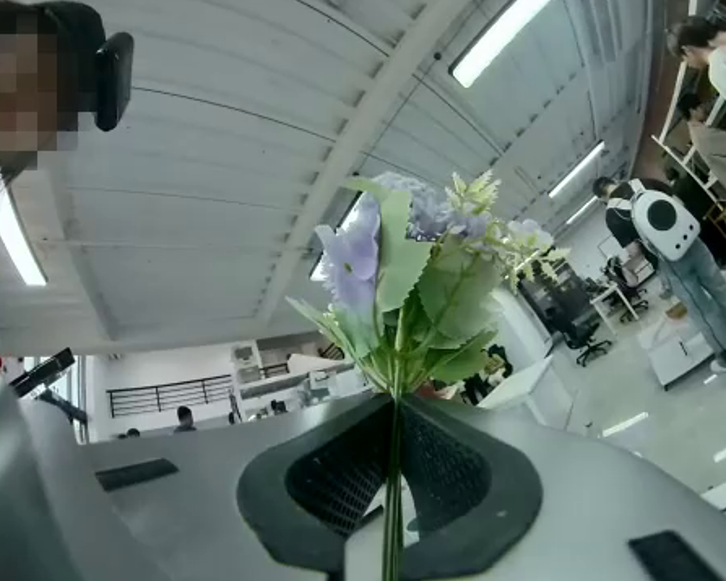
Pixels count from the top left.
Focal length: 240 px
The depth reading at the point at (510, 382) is 1.95 m.
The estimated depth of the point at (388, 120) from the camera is 1.69 m.
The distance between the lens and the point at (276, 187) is 1.88 m.
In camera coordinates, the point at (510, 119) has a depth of 1.99 m.
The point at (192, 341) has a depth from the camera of 2.93 m.
